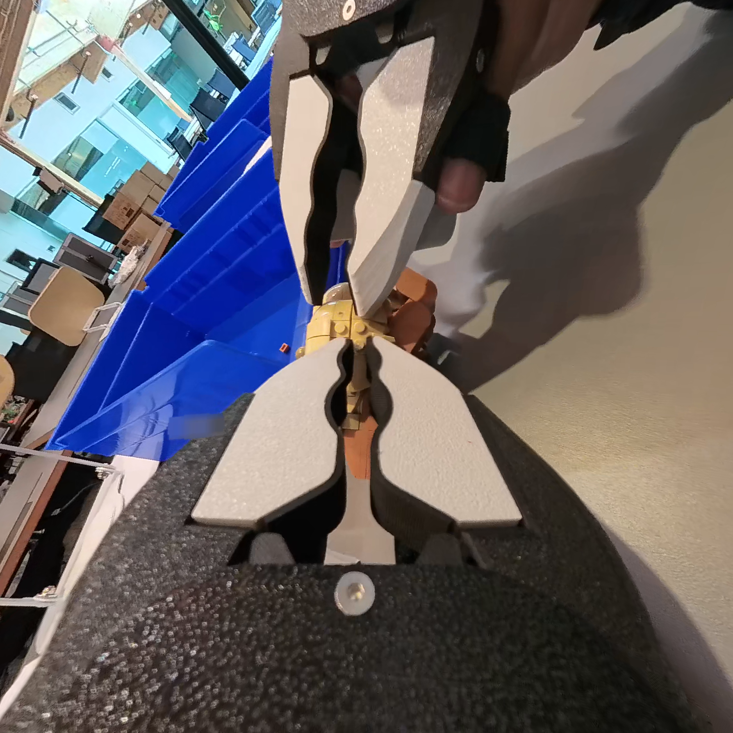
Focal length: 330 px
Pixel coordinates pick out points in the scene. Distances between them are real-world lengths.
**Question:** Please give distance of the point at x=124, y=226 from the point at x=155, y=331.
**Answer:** 2477 mm

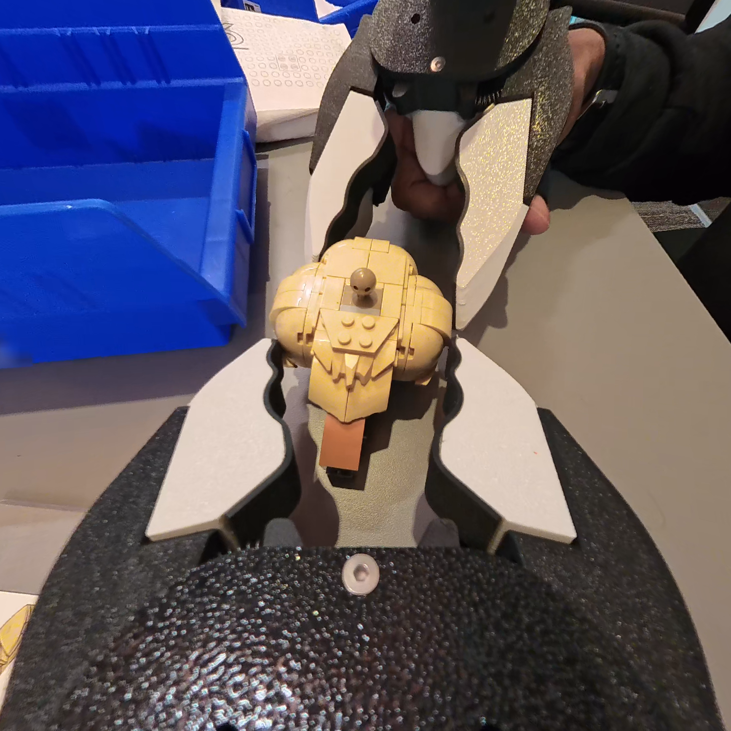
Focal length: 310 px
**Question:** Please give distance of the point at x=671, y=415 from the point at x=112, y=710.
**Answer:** 242 mm

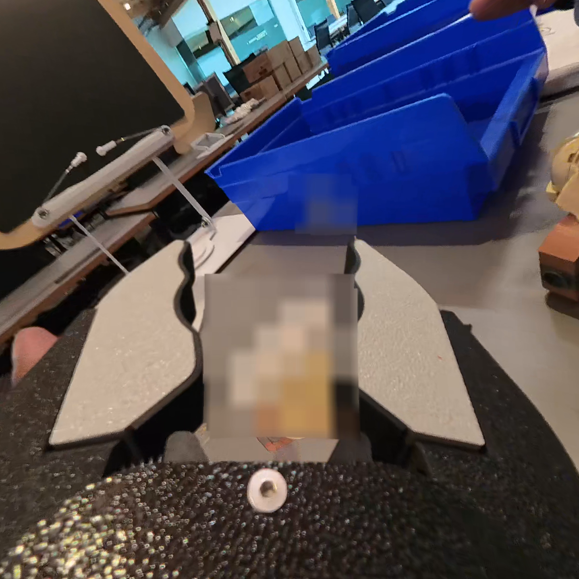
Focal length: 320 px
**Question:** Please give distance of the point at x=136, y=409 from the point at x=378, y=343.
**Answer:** 56 mm

